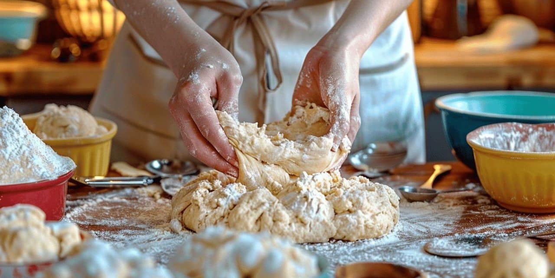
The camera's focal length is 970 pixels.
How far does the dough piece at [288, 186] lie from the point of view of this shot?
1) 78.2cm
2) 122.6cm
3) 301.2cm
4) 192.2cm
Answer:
2
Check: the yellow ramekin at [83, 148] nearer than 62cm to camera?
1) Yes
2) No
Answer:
2
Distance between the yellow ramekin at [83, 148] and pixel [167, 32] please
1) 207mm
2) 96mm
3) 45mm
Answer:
1
